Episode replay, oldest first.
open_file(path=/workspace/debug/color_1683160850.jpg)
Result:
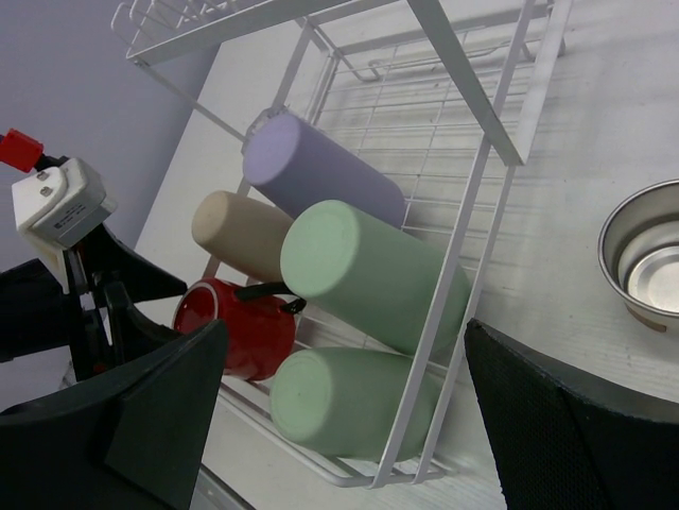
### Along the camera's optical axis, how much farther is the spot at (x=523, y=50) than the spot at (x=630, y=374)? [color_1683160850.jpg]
12.5 centimetres

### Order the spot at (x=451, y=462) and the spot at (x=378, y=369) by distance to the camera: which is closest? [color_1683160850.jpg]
the spot at (x=378, y=369)

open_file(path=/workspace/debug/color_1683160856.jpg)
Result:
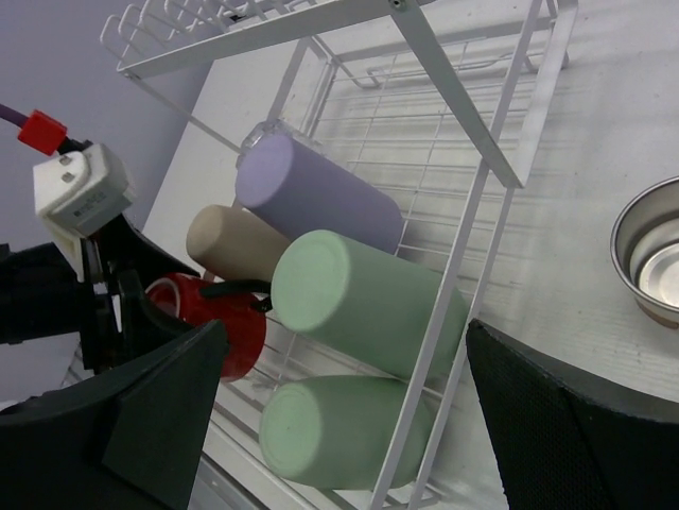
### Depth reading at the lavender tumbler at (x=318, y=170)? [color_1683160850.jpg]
30.0 centimetres

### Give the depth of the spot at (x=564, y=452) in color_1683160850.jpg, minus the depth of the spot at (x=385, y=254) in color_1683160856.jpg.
-16.9 centimetres

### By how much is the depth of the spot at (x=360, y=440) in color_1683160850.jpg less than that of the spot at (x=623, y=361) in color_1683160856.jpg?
4.0 centimetres

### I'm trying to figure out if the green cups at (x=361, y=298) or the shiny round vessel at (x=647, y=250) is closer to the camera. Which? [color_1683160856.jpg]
the green cups

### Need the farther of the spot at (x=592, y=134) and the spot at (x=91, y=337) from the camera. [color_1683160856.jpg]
the spot at (x=592, y=134)

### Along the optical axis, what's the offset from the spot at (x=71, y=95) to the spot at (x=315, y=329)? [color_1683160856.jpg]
-48.3 centimetres

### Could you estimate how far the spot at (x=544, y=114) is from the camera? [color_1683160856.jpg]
30.3 centimetres

